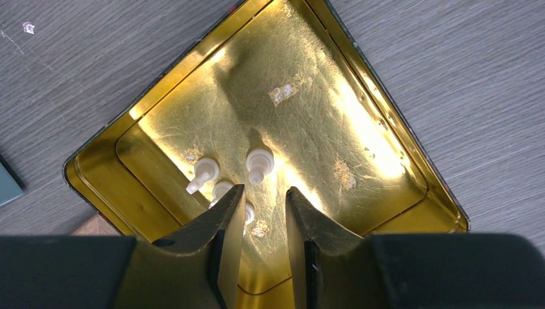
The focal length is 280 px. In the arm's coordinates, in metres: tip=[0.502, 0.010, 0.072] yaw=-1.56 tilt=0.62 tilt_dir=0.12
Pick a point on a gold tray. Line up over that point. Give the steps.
Gold tray: at (273, 87)
Going straight down, the gripper lands at: (268, 172)
Error right in the picture ~ 0.003 m
Error up in the picture ~ 0.054 m
Picture right, in the arm's axes = (cos(yaw), sin(yaw)) = (cos(-1.56), sin(-1.56)) = (0.011, -1.000)
Picture up, in the arm's axes = (-sin(yaw), cos(yaw)) = (1.000, 0.011)
Move = error right * picture right + error up * picture up = 0.003 * (0.011, -1.000) + 0.054 * (1.000, 0.011) = (0.054, -0.002) m
Goal = tip + move = (0.502, 0.010) + (0.054, -0.002) = (0.556, 0.008) m
Distance to move = sqrt(0.054**2 + (-0.002)**2) = 0.054 m
Lined up already (within 0.02 m)? 0.054 >= 0.02, so no
